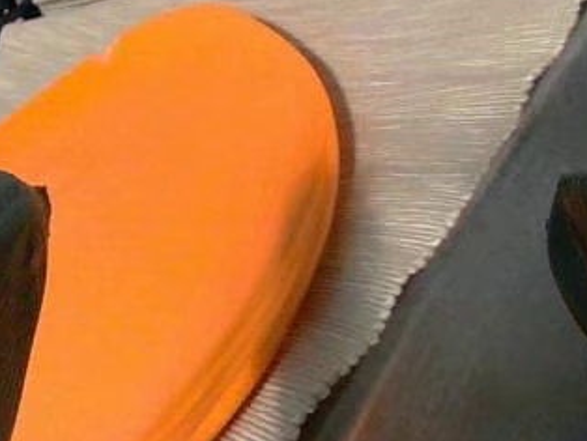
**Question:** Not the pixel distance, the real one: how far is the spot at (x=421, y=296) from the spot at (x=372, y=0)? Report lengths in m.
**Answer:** My estimate is 0.122 m.

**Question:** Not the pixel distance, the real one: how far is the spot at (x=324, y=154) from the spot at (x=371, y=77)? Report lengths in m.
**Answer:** My estimate is 0.042 m.

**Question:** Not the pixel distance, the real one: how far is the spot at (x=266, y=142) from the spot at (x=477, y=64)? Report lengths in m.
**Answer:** My estimate is 0.060 m.

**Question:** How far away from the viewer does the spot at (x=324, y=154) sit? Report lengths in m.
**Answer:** The depth is 0.192 m.

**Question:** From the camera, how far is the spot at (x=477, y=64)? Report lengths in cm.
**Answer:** The spot at (x=477, y=64) sits about 20.0 cm away.

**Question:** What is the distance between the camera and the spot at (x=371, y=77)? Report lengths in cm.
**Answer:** About 22.2 cm from the camera.

